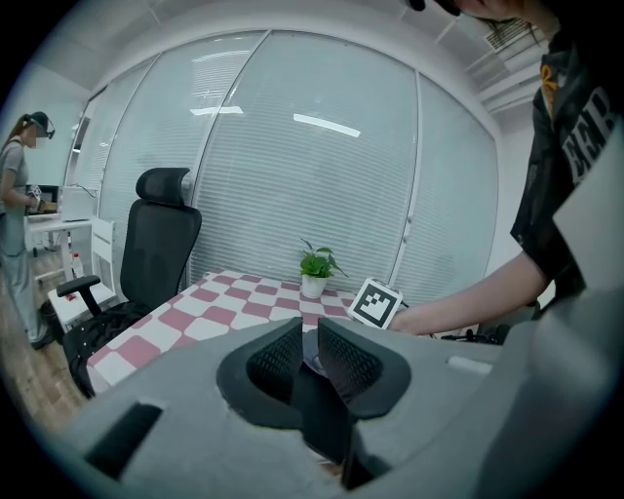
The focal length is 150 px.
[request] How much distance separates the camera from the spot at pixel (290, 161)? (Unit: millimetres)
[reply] About 621 mm
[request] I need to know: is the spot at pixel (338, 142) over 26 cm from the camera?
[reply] Yes
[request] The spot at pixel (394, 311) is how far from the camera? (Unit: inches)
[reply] About 7.6 in
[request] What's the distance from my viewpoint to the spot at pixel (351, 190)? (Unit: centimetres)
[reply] About 66.2 cm
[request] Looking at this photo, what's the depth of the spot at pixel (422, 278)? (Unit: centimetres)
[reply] About 76.2 cm
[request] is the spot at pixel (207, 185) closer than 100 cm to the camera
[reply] Yes
